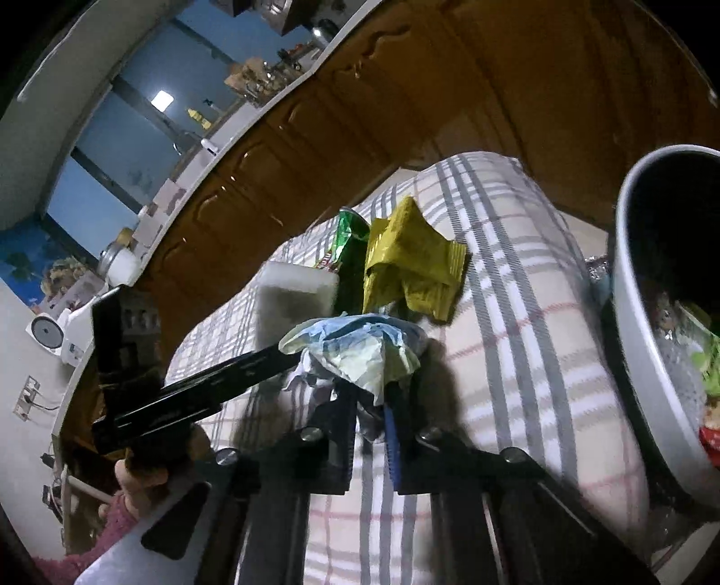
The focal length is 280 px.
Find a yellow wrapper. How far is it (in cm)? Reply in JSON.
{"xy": [411, 263], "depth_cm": 13.2}
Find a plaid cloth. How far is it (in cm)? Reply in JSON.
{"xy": [516, 370], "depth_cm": 9.8}
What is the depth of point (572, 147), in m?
0.382
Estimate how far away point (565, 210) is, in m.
0.571
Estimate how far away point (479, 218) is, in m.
0.153
